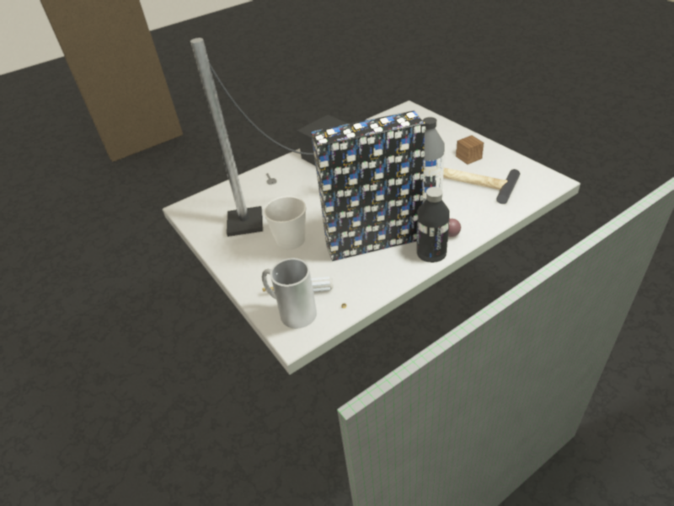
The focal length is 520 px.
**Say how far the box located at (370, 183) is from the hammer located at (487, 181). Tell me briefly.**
The distance is about 367 mm.

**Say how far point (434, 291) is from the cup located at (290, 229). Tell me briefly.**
The distance is about 1240 mm.

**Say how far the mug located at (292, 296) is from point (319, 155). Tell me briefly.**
The distance is about 248 mm.

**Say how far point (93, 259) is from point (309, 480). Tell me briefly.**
The distance is about 1583 mm.

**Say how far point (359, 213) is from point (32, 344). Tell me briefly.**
The distance is about 1804 mm.

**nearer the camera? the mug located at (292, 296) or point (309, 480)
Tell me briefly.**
The mug located at (292, 296) is nearer the lens.

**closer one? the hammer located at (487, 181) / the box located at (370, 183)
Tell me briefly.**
The box is in front.

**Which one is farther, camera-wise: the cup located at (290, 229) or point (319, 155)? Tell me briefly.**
My answer is the cup located at (290, 229).

